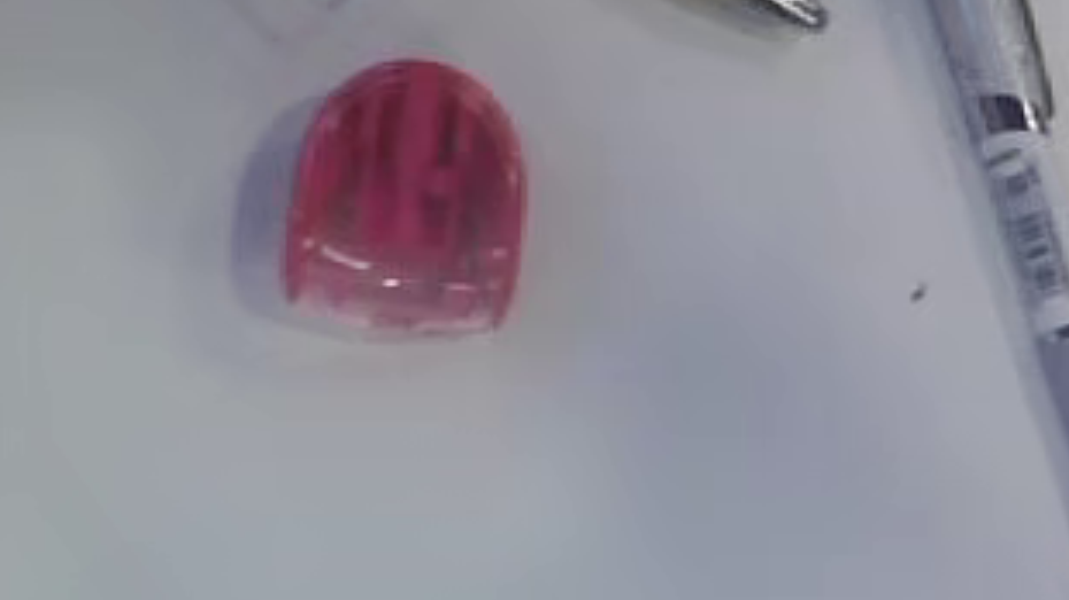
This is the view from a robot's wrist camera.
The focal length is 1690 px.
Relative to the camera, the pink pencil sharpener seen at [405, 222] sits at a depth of 26.0 cm.
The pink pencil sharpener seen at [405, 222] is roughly 3.5 cm across.
